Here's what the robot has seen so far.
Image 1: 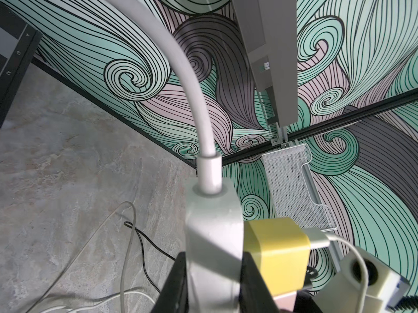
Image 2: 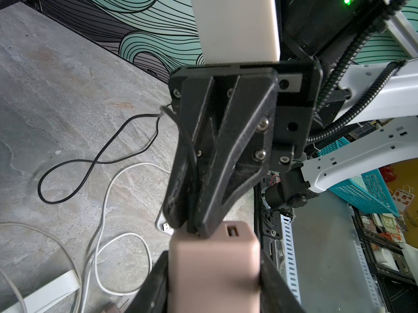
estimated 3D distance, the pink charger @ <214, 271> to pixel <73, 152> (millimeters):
370
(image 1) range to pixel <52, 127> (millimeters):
311
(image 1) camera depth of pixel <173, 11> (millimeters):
312
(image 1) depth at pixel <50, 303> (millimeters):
237
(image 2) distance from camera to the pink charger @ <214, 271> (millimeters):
79
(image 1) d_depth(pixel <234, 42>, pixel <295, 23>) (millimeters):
179
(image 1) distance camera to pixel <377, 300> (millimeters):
152
